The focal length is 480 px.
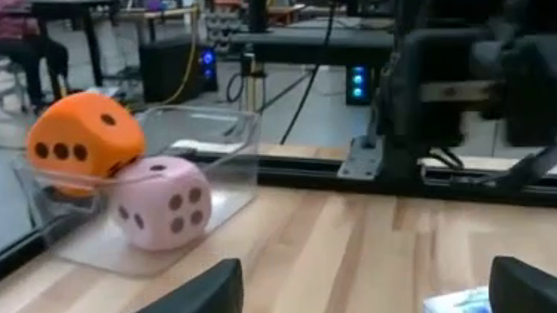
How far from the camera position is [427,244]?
504mm

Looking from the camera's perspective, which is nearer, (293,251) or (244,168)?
(293,251)

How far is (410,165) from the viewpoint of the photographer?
2.081 ft

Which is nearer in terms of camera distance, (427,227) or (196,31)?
(427,227)

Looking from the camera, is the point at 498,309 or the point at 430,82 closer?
the point at 498,309

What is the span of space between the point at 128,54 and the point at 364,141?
4.282 meters

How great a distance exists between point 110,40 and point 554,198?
4.567 m

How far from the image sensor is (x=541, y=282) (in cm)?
8.3

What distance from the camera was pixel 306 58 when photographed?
3.758ft

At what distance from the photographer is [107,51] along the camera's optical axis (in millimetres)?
4610

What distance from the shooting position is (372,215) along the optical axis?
577 millimetres

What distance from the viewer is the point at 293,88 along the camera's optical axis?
439.9 cm

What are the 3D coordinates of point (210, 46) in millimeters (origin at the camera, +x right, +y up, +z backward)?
(-621, 1016, -4672)

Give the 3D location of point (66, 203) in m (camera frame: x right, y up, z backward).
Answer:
(-0.210, -0.049, -0.500)

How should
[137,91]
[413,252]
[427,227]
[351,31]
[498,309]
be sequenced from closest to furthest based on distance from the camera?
1. [498,309]
2. [413,252]
3. [427,227]
4. [351,31]
5. [137,91]

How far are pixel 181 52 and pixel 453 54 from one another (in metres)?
4.382

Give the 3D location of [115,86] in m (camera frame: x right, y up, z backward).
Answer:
(-1.443, 0.613, -4.523)

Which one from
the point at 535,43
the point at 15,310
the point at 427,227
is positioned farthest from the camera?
the point at 427,227

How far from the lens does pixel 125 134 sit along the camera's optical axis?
1.706ft

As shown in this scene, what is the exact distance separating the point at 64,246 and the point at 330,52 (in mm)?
754

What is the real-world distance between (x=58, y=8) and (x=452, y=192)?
425.6cm

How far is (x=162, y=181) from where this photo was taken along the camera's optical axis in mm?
495

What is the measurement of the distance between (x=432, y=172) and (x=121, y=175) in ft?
1.301
